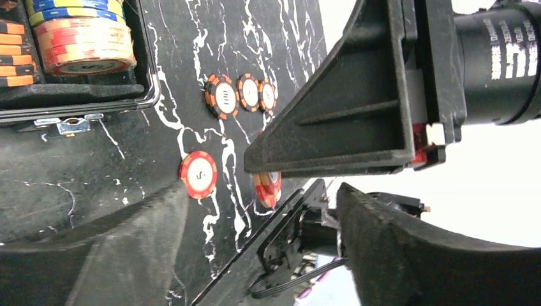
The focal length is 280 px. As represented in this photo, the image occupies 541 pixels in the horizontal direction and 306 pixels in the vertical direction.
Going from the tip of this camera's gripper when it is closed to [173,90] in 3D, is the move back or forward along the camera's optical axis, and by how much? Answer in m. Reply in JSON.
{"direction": "forward", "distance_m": 0.062}

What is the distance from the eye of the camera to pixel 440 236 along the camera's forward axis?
0.076 meters

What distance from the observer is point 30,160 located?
0.136 meters

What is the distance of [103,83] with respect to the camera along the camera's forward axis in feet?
0.504

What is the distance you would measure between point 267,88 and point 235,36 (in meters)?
0.068

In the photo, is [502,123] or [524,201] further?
[524,201]

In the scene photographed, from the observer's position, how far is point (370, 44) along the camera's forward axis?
0.128m

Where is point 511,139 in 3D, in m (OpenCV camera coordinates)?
(0.419, -0.027, 0.463)

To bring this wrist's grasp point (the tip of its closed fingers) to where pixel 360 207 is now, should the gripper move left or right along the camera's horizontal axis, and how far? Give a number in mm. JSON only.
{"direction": "right", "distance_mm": 41}

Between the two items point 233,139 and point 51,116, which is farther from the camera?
point 233,139

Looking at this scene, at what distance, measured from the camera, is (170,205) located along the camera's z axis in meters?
0.120

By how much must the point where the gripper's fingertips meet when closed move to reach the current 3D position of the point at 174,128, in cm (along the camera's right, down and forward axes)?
(-6.8, -3.9, 6.3)

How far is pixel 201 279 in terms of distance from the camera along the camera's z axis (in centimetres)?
23.1

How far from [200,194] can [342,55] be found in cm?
15.5

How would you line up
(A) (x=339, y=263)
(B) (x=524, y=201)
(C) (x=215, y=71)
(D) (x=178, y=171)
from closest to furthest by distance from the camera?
(D) (x=178, y=171) < (C) (x=215, y=71) < (A) (x=339, y=263) < (B) (x=524, y=201)

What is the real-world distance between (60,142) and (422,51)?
0.188 m

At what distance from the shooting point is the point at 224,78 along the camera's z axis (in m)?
0.255

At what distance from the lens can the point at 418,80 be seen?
126mm

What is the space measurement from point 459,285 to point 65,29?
0.159m

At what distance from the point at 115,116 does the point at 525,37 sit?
216 millimetres

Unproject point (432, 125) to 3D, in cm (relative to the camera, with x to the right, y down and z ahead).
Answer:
(7.0, -1.3, 11.5)

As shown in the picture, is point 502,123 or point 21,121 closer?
point 21,121

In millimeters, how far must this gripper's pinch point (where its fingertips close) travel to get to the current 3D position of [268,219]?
182

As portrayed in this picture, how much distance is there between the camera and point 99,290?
70 mm

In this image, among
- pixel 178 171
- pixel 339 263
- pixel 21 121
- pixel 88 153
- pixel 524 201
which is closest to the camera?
pixel 21 121

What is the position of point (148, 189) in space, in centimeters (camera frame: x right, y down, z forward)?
(-8.1, 2.3, 19.2)

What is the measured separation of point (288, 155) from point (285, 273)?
24.7cm
